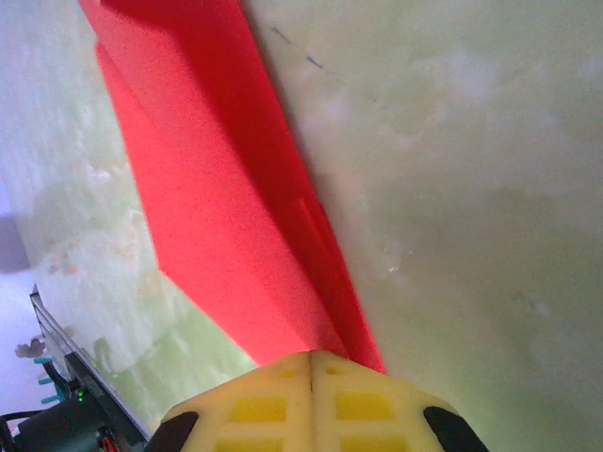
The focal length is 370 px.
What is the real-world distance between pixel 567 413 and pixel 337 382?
40mm

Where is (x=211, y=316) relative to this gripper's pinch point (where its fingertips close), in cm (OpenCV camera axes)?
(-3.8, -0.1, 4.9)

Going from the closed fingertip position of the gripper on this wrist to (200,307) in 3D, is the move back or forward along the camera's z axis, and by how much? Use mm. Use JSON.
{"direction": "forward", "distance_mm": 56}

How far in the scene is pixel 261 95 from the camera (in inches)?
3.24

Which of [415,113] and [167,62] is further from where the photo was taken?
[167,62]

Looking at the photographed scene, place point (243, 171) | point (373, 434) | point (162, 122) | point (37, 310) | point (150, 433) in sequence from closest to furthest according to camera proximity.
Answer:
point (373, 434) → point (243, 171) → point (162, 122) → point (150, 433) → point (37, 310)

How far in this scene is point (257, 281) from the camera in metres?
0.100

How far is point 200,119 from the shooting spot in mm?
93

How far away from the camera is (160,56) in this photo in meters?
0.098

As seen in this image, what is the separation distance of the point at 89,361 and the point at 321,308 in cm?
38.8

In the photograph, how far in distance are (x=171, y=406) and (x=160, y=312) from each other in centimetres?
7.1

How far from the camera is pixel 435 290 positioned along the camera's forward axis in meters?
0.075

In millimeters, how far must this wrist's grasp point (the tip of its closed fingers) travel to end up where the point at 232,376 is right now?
69

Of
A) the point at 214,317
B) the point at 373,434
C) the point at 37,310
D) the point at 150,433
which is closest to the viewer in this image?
the point at 373,434

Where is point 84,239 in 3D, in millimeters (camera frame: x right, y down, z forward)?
(-155, 9, 257)

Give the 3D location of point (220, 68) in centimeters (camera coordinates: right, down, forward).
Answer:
(-1.9, -3.7, 8.5)

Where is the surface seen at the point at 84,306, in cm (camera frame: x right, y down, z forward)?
(-19.3, 7.0, 31.9)

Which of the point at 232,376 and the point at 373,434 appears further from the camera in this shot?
the point at 232,376

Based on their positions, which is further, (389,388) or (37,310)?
(37,310)

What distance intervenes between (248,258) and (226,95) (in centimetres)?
4.2

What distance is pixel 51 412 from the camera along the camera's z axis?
339 millimetres

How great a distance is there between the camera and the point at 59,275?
0.360m

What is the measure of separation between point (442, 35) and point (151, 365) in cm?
23.4

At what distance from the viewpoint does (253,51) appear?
0.272 ft

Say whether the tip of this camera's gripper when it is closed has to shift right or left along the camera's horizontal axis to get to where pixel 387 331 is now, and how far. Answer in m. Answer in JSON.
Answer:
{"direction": "right", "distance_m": 0.018}

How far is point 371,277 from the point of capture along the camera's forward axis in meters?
0.085
